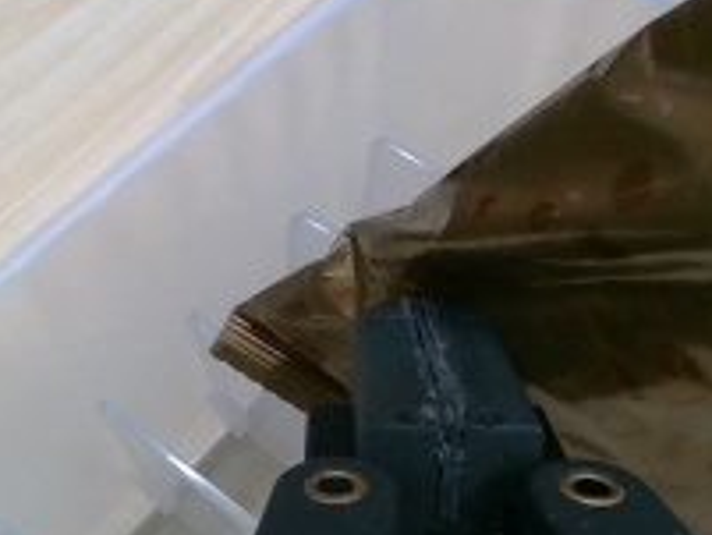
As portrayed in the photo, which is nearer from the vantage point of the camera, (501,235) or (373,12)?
(501,235)

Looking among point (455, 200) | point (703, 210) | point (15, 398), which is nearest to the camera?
point (703, 210)

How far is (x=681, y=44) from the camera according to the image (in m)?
0.07

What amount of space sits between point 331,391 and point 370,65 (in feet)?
0.24

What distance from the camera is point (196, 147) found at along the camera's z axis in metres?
0.13

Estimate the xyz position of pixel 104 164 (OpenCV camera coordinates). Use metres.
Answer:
(-0.078, -0.032, 0.241)

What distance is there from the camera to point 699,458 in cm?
9.3

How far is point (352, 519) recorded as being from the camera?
0.213 ft

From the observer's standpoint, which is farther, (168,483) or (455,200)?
(168,483)

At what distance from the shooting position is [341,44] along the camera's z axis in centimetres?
15.0

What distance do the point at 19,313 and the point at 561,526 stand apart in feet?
0.30

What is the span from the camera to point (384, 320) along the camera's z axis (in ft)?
0.32

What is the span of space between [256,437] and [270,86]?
9.1 centimetres

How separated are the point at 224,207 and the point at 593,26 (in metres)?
0.08

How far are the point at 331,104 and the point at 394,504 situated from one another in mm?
105

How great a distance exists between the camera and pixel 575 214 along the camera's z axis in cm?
8.3

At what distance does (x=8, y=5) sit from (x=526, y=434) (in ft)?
0.88

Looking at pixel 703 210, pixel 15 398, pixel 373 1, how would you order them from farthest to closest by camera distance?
pixel 373 1 → pixel 15 398 → pixel 703 210

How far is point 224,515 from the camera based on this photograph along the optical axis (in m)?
0.18

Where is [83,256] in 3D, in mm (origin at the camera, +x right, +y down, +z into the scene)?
(-45, -2, 125)

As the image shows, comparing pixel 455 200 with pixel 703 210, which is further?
pixel 455 200

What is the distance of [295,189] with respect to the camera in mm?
164

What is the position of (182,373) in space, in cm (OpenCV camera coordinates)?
(-3.8, 2.4, 16.8)
